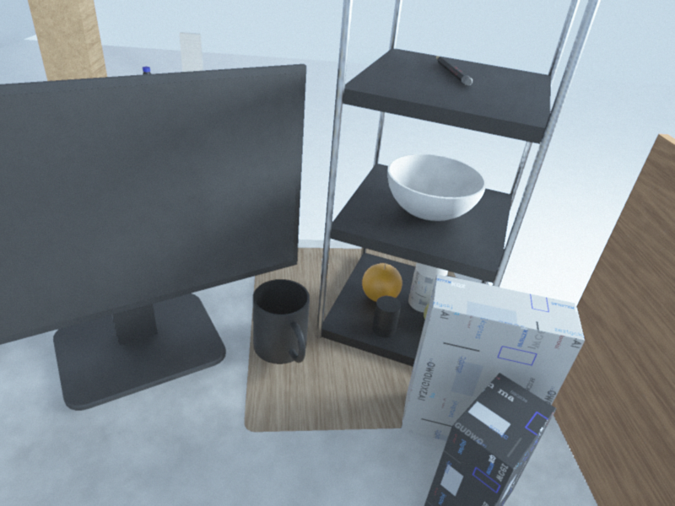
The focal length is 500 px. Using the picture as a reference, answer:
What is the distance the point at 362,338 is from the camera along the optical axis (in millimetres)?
776

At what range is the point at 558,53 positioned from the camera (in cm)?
67.6

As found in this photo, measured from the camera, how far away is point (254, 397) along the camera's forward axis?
69.0cm

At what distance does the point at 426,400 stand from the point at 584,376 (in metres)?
0.708

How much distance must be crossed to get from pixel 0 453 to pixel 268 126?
20.24 inches

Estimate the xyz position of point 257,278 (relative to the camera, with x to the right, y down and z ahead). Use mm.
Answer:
(-144, 46, 902)

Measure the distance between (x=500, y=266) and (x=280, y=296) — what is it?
1.086 feet

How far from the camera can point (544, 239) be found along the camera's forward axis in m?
2.558

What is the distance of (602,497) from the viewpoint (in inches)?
42.43

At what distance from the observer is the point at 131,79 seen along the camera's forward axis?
540mm

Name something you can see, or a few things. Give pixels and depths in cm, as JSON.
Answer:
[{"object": "box", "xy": [489, 446], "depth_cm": 47.4}, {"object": "mug", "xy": [280, 328], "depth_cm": 70.1}, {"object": "bowl", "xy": [436, 183], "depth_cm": 77.1}, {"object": "pencil", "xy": [454, 71], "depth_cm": 64.4}]

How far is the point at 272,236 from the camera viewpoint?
0.758m

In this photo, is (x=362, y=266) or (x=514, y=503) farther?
(x=362, y=266)

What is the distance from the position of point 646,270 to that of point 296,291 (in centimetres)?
69.2

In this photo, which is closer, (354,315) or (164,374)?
(164,374)

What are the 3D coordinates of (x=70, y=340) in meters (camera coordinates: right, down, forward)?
(-0.393, 0.128, 0.736)

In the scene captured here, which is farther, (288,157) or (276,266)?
(276,266)

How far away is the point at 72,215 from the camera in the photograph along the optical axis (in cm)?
58.7
